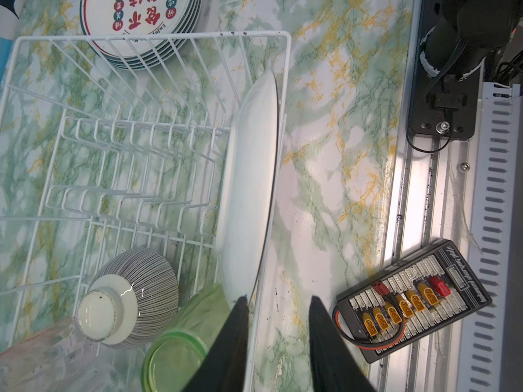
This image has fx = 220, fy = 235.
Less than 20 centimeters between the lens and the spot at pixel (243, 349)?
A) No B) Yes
B
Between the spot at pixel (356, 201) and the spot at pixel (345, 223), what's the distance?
3 centimeters
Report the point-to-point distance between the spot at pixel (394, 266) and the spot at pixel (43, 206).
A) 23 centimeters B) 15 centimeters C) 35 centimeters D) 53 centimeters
D
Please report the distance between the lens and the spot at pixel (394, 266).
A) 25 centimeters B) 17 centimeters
A
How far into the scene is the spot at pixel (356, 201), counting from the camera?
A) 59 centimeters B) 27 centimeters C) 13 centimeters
B
